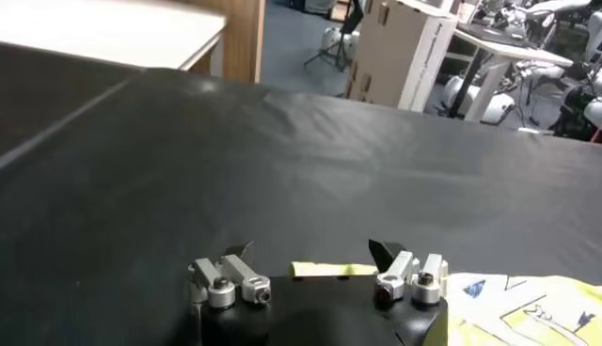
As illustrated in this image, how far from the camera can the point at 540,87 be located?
3950 millimetres

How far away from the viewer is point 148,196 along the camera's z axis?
0.898ft

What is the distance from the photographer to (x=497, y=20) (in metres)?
2.304

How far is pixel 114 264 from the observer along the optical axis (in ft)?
0.703

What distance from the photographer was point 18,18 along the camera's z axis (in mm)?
605

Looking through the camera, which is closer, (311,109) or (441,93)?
(311,109)

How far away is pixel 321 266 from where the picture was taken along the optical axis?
0.754 ft

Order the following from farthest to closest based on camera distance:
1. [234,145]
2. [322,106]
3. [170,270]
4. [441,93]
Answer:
[441,93]
[322,106]
[234,145]
[170,270]

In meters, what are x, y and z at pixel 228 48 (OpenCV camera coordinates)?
(-0.245, -0.420, 1.031)

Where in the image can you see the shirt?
(331,270)

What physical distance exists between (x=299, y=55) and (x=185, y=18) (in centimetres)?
289.4

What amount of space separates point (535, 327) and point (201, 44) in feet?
2.485

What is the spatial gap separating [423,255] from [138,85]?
43.6 cm

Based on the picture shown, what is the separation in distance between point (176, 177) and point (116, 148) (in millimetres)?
80

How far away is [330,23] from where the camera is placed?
5348mm

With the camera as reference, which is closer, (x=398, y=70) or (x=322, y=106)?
(x=322, y=106)

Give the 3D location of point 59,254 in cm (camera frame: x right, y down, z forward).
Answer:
(-16.9, 5.6, 21.3)

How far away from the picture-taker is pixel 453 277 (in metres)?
0.238
